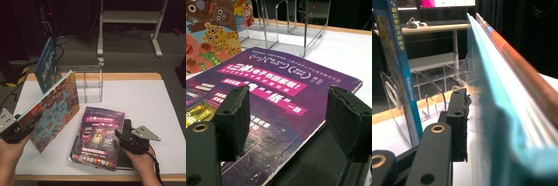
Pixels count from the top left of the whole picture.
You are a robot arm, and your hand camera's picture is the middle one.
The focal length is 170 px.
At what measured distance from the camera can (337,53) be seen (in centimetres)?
31.8

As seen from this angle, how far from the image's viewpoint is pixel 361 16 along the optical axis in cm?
154.1

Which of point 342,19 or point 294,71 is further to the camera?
point 342,19

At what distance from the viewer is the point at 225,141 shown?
0.245ft

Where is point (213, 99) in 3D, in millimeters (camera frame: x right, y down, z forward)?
(-69, 7, 175)

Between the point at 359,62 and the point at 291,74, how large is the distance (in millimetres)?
158

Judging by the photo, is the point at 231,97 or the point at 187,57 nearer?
the point at 231,97

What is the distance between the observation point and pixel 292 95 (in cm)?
16.8

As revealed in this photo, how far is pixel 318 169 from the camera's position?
119 mm

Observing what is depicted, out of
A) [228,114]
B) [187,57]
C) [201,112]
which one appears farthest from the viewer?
[187,57]

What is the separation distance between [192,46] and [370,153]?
0.284m

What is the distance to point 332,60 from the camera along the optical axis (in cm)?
30.0

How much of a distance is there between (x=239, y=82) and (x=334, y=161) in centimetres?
12.8

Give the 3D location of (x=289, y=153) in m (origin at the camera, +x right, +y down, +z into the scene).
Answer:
(0.007, 0.043, 0.121)

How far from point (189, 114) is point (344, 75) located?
0.166 metres

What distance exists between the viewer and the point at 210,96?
0.181 metres

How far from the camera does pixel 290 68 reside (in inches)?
8.09
